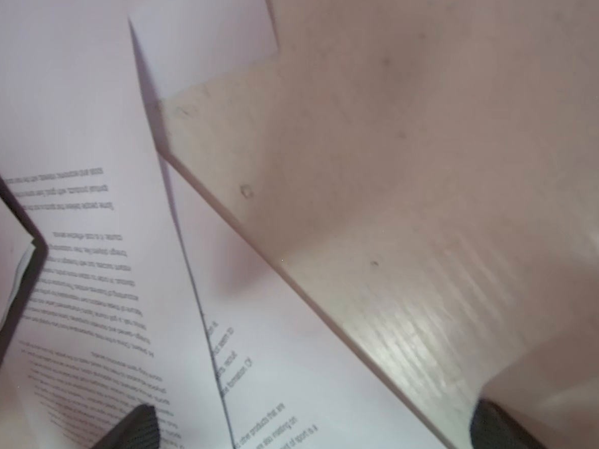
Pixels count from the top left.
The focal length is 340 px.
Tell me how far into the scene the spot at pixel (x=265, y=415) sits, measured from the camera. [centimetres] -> About 13 centimetres.
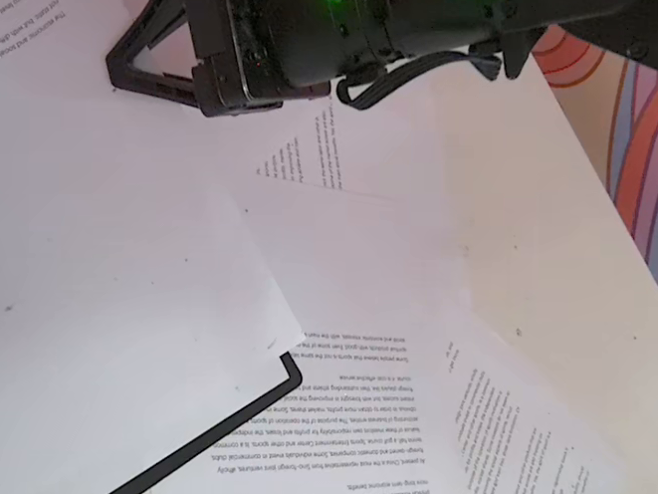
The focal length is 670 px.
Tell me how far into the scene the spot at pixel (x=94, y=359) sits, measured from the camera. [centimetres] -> About 34 centimetres.
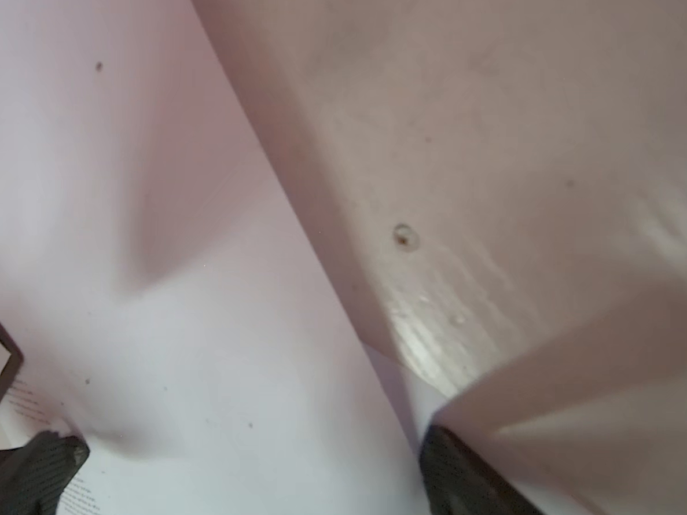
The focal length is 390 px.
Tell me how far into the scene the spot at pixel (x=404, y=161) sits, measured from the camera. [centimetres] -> About 8 centimetres.
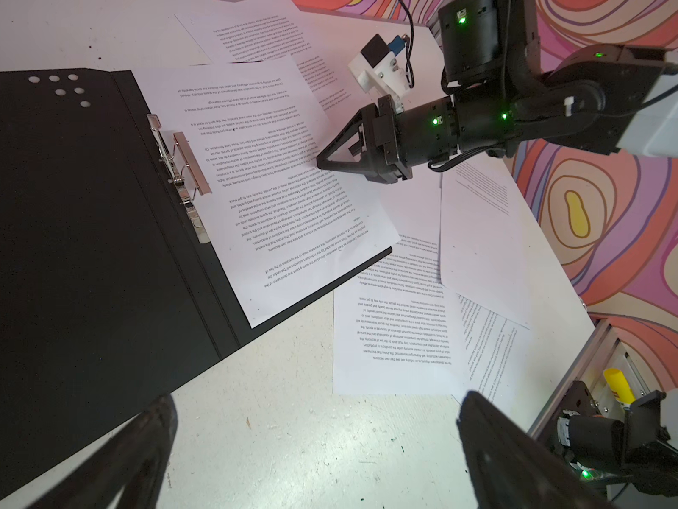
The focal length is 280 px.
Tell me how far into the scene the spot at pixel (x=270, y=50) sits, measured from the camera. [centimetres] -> About 41 centimetres.
